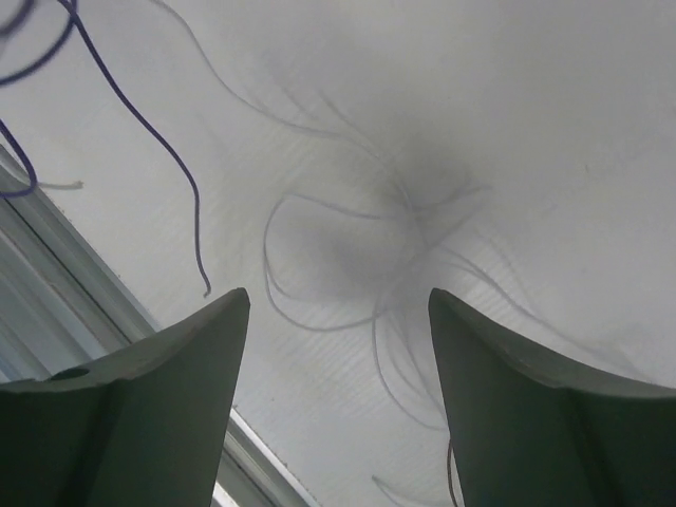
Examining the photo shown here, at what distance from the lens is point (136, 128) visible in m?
0.22

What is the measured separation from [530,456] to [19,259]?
0.28 m

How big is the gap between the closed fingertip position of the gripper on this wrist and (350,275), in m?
0.07

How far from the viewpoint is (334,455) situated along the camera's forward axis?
0.23 metres

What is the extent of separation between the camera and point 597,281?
0.20 metres

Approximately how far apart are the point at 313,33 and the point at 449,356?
6.53 inches

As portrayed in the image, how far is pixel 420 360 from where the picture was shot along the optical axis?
0.22 metres

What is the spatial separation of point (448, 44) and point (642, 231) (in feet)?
0.42

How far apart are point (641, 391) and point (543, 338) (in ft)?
0.50

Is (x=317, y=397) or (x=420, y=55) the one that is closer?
(x=420, y=55)

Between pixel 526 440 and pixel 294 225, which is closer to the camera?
pixel 526 440

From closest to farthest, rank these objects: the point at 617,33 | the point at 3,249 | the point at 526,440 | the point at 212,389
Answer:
the point at 526,440 < the point at 212,389 < the point at 617,33 < the point at 3,249

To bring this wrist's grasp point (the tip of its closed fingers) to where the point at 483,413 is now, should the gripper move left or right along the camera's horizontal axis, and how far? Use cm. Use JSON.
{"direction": "right", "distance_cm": 3.4}

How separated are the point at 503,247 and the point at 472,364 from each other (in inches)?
4.52

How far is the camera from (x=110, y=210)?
0.23 metres

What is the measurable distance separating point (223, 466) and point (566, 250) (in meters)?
0.22

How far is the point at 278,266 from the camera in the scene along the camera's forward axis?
0.727 ft

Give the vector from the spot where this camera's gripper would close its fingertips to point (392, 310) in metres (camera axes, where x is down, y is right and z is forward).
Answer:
(0.012, 0.027, 0.067)

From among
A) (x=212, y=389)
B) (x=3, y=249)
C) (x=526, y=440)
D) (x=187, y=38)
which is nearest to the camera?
(x=526, y=440)

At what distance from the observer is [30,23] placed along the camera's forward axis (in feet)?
0.72

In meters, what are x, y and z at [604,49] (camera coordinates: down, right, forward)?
(-0.092, 0.119, 0.191)

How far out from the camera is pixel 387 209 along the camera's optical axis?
211mm

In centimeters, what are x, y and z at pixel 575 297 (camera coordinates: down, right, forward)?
(2.3, 11.4, 20.5)

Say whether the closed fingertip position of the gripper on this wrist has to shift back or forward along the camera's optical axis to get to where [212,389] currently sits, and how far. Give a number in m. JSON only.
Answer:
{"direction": "back", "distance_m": 0.036}

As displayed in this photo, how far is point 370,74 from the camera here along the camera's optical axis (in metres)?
0.20

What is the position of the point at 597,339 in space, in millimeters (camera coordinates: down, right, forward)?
(44, 125, 205)
